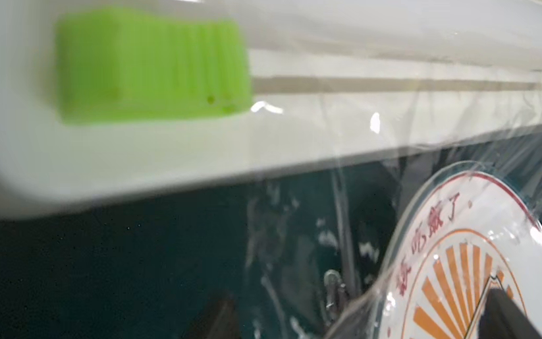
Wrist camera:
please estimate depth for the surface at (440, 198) 208 millimetres from the camera.
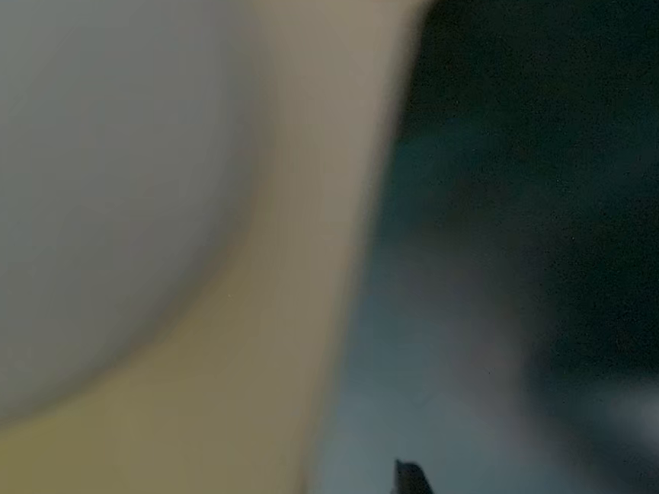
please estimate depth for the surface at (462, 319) 101 millimetres from the camera.
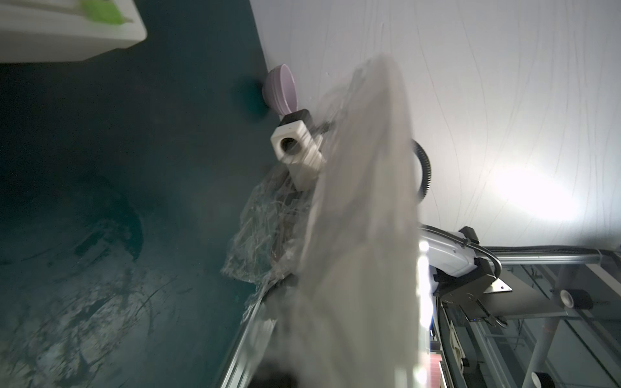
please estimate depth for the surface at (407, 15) 515 millimetres from the camera.
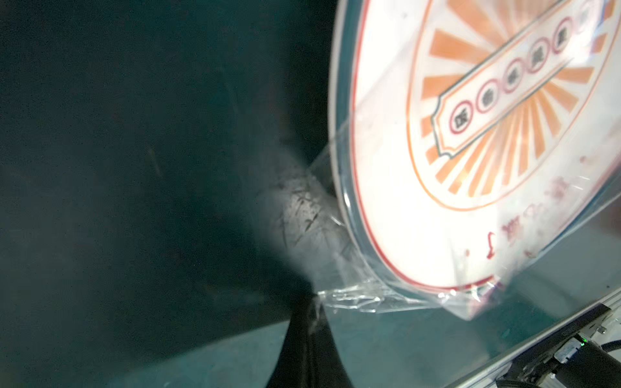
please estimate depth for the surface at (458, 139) 79 millimetres from the camera.
